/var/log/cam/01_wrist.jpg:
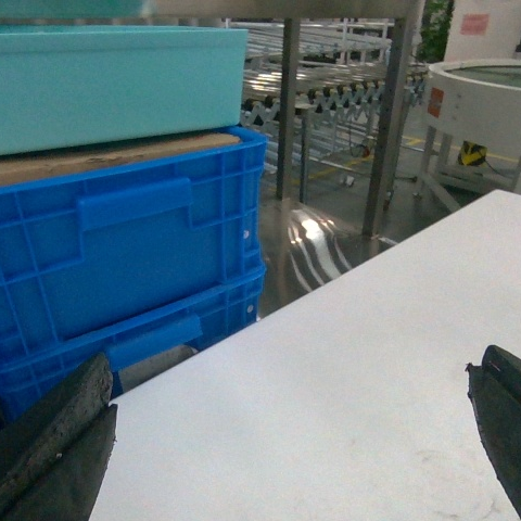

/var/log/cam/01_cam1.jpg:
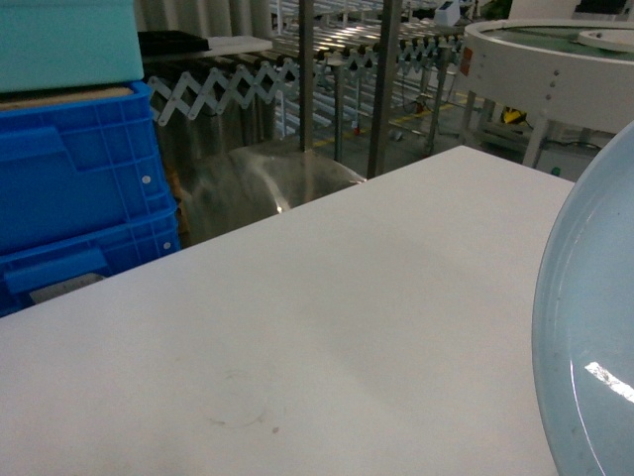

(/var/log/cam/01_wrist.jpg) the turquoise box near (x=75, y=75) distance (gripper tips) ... 39.8cm
